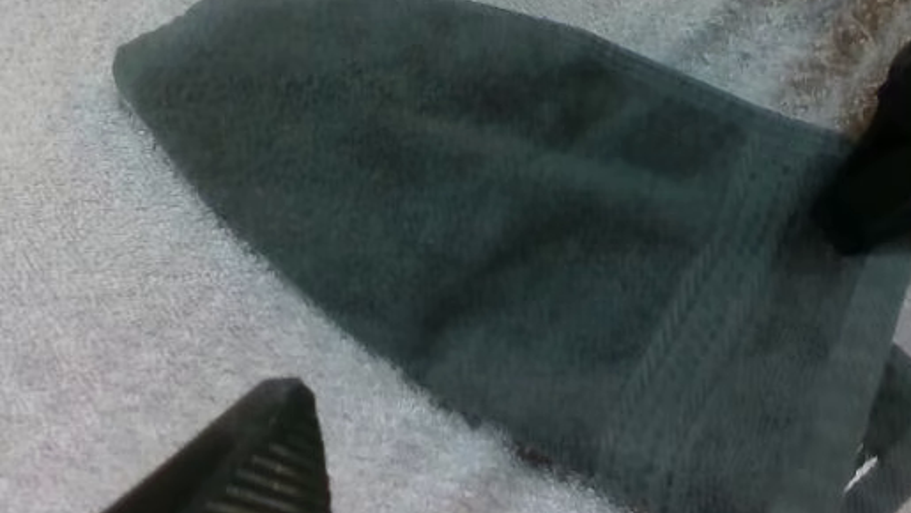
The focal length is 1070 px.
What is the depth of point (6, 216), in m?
0.369
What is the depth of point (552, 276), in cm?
36.8
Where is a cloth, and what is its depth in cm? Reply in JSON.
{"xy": [543, 220], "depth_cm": 37.4}
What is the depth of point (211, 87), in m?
0.392
